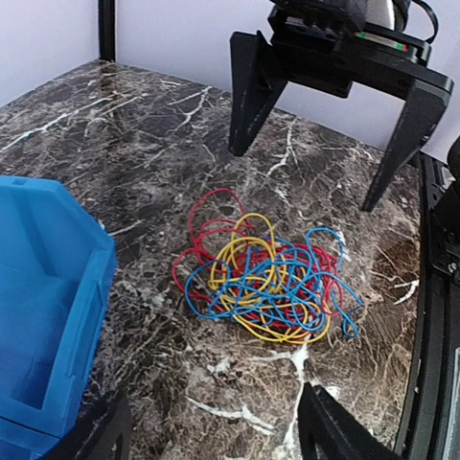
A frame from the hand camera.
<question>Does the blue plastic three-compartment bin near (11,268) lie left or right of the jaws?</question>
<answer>Left</answer>
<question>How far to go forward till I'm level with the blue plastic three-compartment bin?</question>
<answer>17.5 cm</answer>
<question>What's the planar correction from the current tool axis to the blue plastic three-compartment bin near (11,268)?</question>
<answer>19.2 cm left, 5.9 cm down</answer>
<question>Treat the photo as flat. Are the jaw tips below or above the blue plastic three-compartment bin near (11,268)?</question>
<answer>Below</answer>
